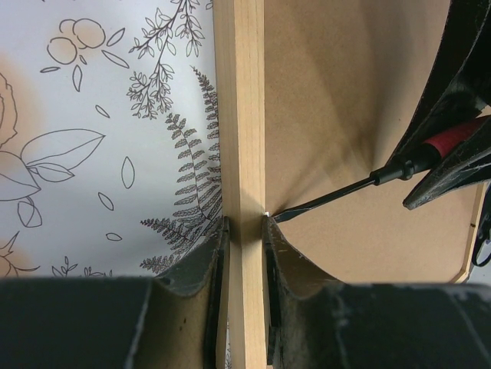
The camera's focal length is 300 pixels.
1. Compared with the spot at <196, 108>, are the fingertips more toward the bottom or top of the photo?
The fingertips are nearer the bottom of the photo than the spot at <196, 108>.
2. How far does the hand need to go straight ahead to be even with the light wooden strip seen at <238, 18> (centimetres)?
Approximately 4.5 centimetres.
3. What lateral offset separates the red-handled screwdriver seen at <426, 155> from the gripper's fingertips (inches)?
Close to 4.2 inches to the right.
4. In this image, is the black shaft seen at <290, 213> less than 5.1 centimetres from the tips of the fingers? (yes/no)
Yes
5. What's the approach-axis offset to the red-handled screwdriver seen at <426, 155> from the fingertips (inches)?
Still 1.8 inches.
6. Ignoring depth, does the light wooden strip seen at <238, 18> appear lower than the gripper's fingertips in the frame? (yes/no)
No.
